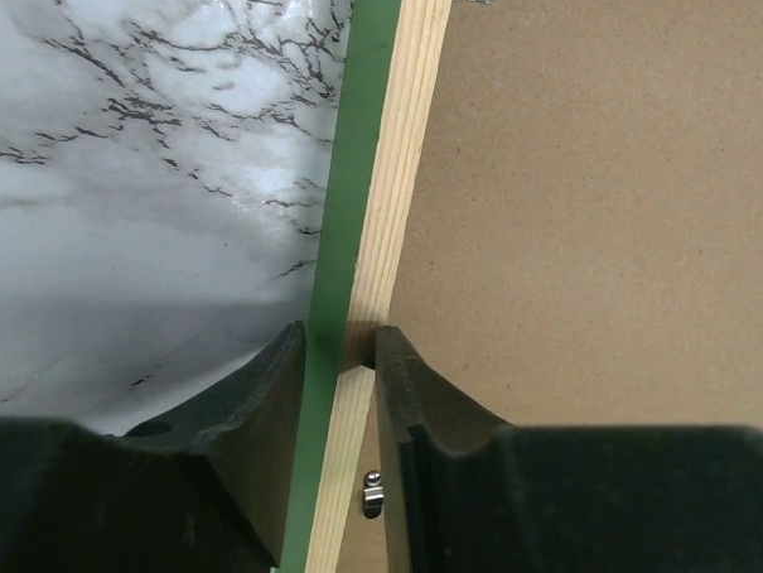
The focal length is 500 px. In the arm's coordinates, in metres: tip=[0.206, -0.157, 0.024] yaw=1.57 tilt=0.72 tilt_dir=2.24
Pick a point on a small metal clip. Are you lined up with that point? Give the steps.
Small metal clip: at (373, 509)
Spot straight below the gripper: (339, 335)
Gap right in the picture: about 0.020 m
Gap up in the picture: about -0.101 m
Picture right, in the arm's axes = (cos(yaw), sin(yaw)) = (cos(1.57), sin(1.57)) = (0.001, 1.000)
Picture up, in the arm's axes = (-sin(yaw), cos(yaw)) = (-1.000, 0.001)
Move = gap right * picture right + gap up * picture up = 0.020 * (0.001, 1.000) + (-0.101) * (-1.000, 0.001) = (0.101, 0.020) m
Target = tip + move = (0.206, -0.157) + (0.101, 0.020) = (0.307, -0.137) m
Distance to move = sqrt(0.101^2 + 0.020^2) = 0.103 m
Lined up (within 0.02 m)? 0.103 >= 0.02, so no
